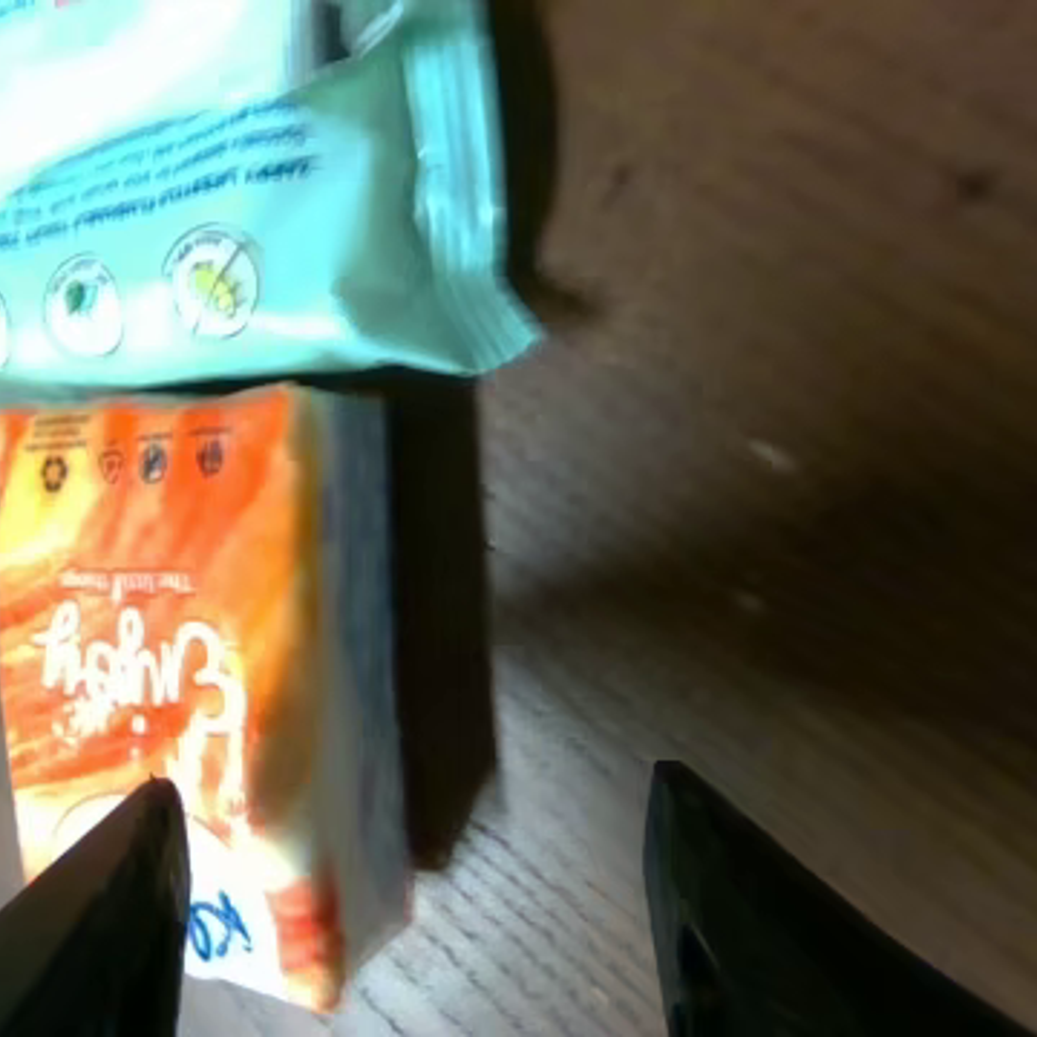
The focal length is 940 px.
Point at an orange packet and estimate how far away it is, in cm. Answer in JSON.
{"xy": [188, 522], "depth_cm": 10.6}
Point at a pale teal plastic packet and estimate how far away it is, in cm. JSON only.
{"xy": [119, 200], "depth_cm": 11.0}
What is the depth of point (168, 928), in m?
0.087
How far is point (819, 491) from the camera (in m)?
0.110
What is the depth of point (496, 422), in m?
0.123
